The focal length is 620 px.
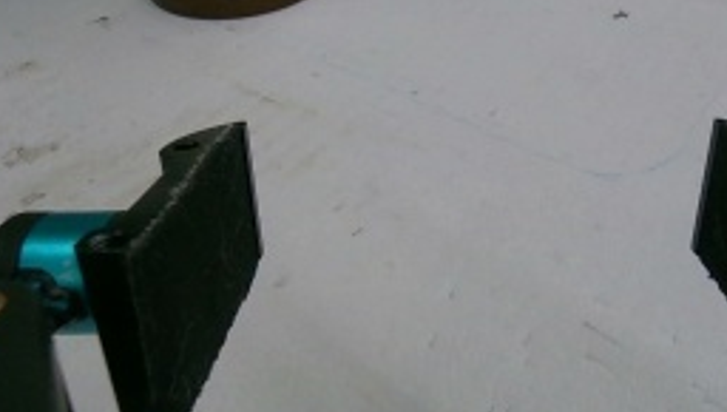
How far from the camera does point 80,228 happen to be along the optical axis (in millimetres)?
88

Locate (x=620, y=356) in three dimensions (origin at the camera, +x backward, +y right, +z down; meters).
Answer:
(-0.176, 0.076, 0.044)

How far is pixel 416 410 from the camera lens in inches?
6.74

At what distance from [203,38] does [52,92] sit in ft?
0.25

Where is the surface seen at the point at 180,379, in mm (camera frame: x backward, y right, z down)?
(-84, -24, 23)

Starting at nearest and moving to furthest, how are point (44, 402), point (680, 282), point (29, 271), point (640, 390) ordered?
point (44, 402) < point (29, 271) < point (640, 390) < point (680, 282)

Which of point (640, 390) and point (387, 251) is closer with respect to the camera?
point (640, 390)

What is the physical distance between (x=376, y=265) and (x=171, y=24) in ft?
0.69

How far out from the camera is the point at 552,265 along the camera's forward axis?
0.664 feet

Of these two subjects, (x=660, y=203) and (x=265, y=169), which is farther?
(x=265, y=169)

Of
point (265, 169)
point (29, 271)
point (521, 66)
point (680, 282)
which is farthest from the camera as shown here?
point (521, 66)

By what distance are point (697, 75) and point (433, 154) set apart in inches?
5.39

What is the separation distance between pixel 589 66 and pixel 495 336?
0.529ft

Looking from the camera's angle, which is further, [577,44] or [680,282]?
[577,44]

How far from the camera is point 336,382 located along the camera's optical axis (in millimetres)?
180

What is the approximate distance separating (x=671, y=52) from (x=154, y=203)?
281 millimetres

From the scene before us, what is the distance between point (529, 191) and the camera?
0.23m

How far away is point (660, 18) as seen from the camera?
0.31 metres

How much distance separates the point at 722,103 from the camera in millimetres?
257

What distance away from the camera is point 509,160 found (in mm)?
241

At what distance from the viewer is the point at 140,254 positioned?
0.08 meters

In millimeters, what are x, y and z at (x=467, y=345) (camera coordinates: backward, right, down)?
(-184, 32, 42)

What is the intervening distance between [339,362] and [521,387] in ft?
0.17
